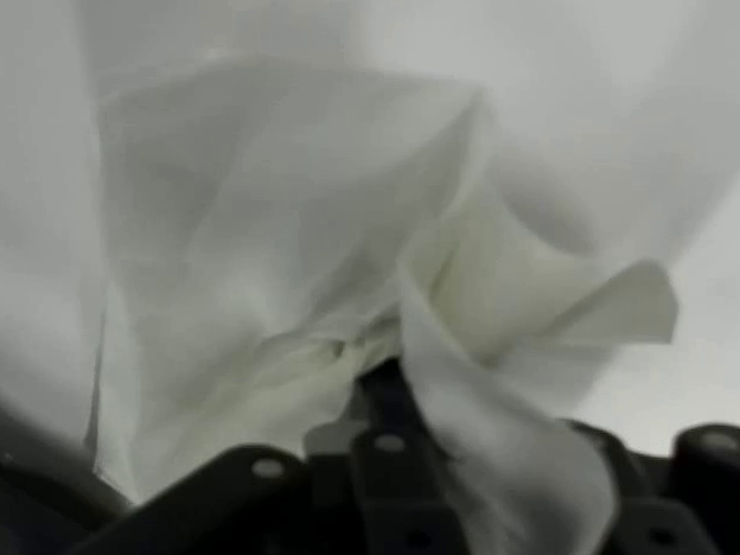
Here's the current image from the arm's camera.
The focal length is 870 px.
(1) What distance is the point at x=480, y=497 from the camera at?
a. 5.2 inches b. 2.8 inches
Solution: a
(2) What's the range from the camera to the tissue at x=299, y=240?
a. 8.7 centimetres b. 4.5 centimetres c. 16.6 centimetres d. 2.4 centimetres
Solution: c
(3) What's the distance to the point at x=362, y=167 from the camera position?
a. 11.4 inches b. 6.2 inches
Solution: b
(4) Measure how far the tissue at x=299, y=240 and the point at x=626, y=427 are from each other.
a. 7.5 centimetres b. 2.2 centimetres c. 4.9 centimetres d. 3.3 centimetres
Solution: a
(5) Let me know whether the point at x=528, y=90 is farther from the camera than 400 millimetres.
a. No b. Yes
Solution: a
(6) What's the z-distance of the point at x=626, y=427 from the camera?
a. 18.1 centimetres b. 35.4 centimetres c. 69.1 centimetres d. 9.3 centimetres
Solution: a
